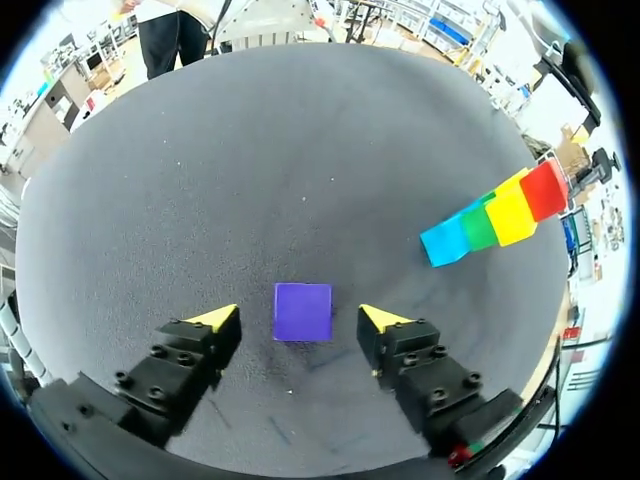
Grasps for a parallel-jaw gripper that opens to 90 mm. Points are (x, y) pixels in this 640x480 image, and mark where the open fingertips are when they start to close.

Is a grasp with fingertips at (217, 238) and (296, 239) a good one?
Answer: No

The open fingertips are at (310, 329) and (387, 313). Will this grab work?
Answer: No

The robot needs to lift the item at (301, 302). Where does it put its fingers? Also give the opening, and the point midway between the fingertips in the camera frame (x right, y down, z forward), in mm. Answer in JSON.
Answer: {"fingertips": [[257, 308], [341, 309]], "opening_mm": 50, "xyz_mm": [-4, 45, 119]}

